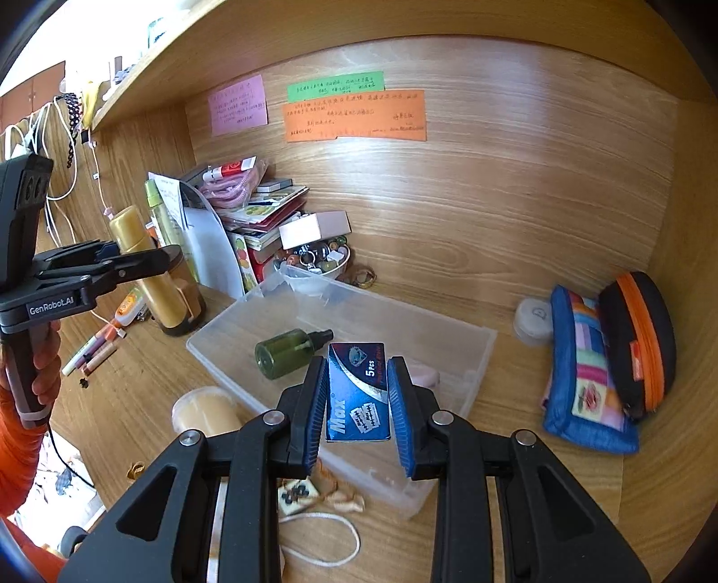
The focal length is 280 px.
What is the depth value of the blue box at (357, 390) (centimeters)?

It's roughly 10.7 cm from the lens.

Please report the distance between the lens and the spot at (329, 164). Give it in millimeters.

About 358 mm.

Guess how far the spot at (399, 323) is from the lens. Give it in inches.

I'd estimate 11.1 in.

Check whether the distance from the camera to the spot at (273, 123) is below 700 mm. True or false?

true

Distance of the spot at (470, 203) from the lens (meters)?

That's 0.301 m.

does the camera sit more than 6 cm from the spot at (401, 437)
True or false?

true

